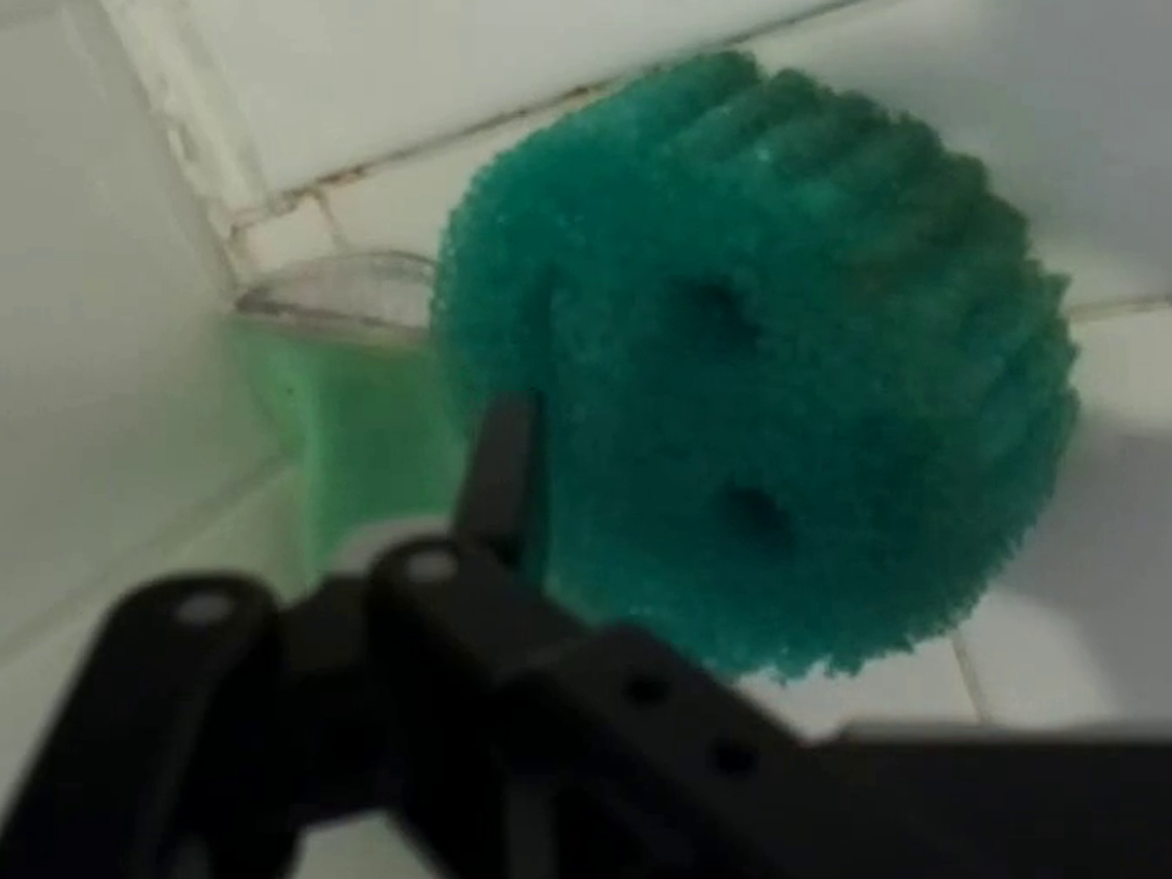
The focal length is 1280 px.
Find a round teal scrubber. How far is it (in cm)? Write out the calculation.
Position in the image: (775, 361)
Edges: (615, 91), (922, 639)
Apparent size = sqrt((922 - 615)^2 + (639 - 91)^2) = 628 px
Real size ≈ 8.9 cm
Distance = focal length * real size / apparent size = 1280 * 8.9 / 628 = 18.1 cm
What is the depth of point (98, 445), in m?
0.251
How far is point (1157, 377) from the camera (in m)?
0.192
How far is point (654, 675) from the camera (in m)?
0.093
